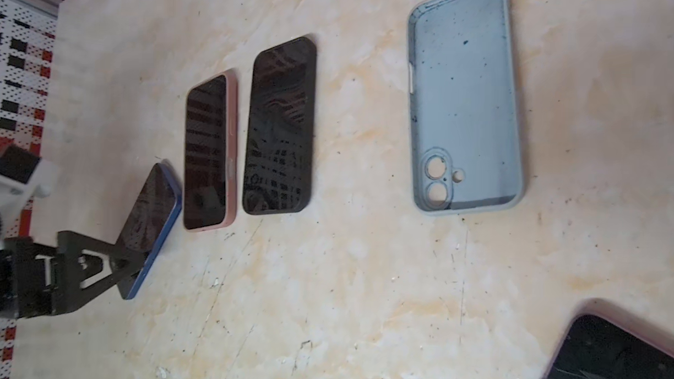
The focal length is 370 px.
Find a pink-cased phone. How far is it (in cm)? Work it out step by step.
Pixel: (211, 114)
Opposite edges: (209, 229), (211, 78)
Apparent size = √((211 - 209)² + (229 - 78)²) = 151 px
Physical size ≈ 14.9 cm
Depth = focal length · physical size / apparent size = 370 · 14.9 / 151 = 36.5 cm
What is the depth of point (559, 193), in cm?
22.0
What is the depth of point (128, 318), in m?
0.432
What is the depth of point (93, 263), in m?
0.377
